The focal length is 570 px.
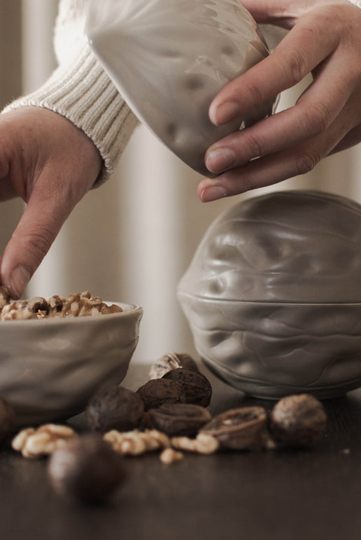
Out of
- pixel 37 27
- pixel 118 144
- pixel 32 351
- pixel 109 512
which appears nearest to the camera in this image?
pixel 109 512

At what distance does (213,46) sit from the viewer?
424mm

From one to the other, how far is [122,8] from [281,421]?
304 mm

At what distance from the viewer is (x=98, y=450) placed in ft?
0.93

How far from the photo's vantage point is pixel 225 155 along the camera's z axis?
1.46ft

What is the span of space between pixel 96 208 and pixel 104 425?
3.33 ft

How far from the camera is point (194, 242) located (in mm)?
1323

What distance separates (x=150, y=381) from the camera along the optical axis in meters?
0.46

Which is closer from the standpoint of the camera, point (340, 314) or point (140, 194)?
point (340, 314)

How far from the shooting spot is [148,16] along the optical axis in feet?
1.32

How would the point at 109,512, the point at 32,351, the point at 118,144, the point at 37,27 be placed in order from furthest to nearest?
the point at 37,27 > the point at 118,144 > the point at 32,351 > the point at 109,512

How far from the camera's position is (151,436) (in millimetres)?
361

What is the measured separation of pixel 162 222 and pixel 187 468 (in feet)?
3.33

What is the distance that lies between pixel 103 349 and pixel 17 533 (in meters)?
0.17

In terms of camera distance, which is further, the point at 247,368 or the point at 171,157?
the point at 171,157

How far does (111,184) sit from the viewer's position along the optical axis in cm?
134

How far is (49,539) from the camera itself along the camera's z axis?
25cm

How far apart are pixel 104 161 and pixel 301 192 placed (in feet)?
0.83

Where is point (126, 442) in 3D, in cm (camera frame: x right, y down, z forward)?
(-3, 11, 35)

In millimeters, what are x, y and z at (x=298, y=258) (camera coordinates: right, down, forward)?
(102, -10, 492)

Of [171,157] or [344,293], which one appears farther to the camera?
[171,157]

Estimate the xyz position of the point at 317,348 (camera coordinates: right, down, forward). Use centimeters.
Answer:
(12, 7, 49)

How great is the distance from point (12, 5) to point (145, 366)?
3.22 ft
